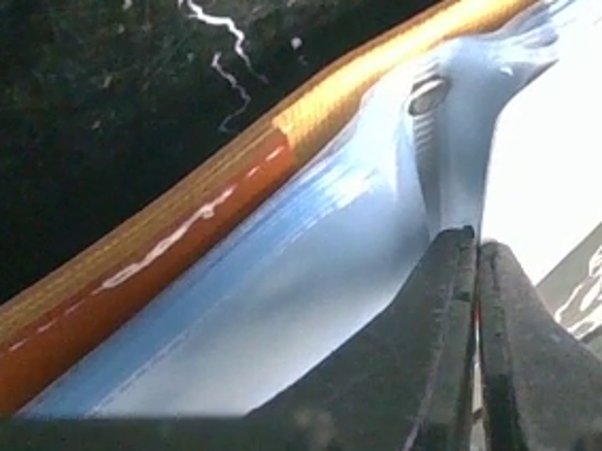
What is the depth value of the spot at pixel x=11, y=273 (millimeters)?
Looks like 115 mm.
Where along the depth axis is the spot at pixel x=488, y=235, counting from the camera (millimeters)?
148 mm, roughly.
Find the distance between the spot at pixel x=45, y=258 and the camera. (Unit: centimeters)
12 cm.
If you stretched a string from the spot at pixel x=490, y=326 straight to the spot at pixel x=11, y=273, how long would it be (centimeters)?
Approximately 6 cm.
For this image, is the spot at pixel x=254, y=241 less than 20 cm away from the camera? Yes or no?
Yes
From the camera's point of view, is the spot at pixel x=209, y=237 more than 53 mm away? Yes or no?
Yes
